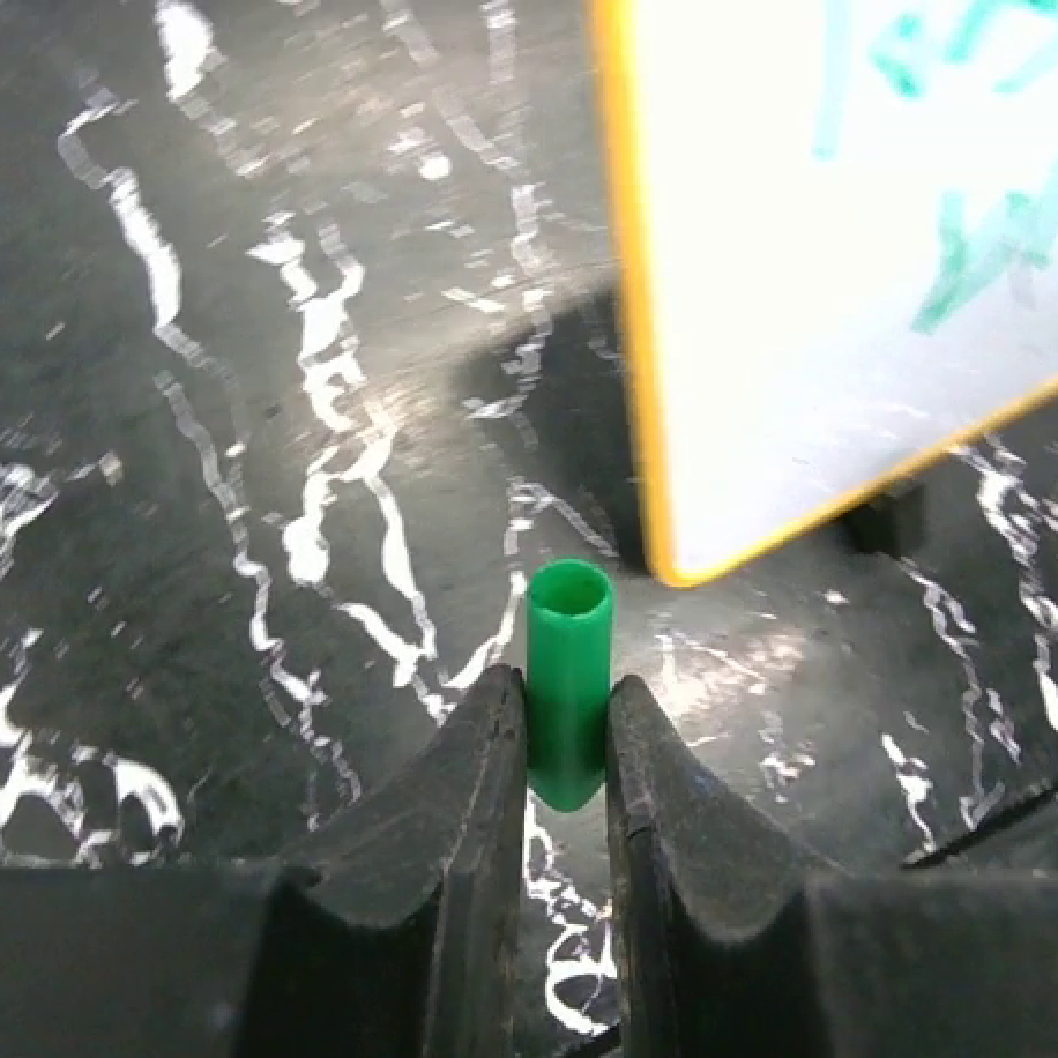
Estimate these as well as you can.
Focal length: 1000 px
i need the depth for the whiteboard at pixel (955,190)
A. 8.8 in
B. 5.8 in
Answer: A
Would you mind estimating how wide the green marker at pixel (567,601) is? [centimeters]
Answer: 1.0 cm
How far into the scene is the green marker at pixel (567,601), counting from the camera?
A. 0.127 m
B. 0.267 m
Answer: A
